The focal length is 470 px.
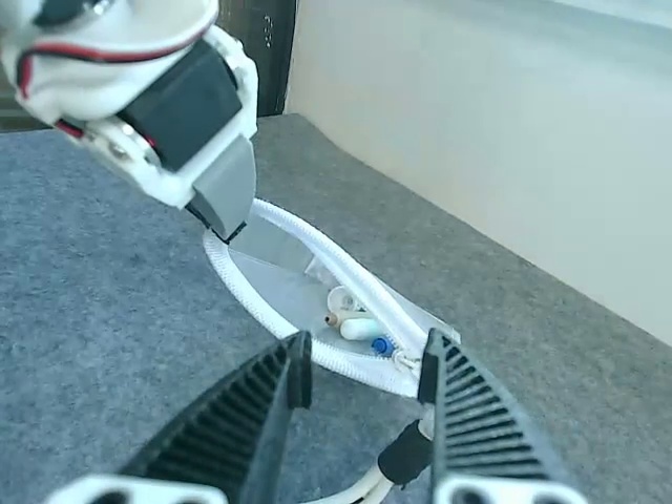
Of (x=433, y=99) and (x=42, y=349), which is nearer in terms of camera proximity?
(x=42, y=349)

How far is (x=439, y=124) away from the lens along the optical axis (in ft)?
1.780

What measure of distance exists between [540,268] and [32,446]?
45.8 cm

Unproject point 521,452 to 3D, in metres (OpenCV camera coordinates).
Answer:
(0.031, 0.036, 0.086)

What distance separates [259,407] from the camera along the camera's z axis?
9.6cm

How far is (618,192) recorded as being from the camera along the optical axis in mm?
431

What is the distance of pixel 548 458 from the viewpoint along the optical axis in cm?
8.6

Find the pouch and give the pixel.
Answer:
(275,275)

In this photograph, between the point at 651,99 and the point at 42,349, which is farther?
the point at 651,99

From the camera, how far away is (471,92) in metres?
0.501

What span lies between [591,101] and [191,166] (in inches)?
15.15

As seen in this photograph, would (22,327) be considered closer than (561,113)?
Yes

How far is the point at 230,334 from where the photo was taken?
33.7 centimetres

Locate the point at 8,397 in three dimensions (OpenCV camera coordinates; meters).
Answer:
(-0.189, 0.081, 0.263)

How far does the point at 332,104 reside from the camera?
664 mm

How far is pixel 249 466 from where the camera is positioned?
0.082 metres

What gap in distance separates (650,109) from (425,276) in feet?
0.760

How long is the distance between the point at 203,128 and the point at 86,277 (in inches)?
9.95
